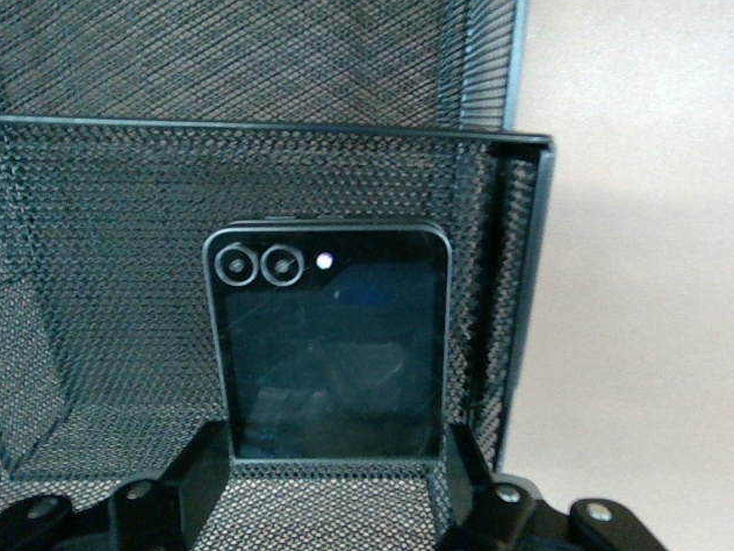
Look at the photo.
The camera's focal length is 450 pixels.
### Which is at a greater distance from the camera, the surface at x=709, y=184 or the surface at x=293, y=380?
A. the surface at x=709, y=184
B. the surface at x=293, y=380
A

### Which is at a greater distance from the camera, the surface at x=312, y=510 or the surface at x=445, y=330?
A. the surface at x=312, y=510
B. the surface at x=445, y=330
A

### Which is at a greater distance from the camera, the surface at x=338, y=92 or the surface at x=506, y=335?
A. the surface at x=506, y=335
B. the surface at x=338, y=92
B

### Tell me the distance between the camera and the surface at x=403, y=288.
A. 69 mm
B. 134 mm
B

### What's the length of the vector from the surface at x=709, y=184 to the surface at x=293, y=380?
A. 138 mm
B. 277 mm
B

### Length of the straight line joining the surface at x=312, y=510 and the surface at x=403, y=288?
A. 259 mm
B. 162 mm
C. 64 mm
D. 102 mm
B

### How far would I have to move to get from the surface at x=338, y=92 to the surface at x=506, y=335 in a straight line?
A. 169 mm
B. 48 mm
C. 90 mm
A

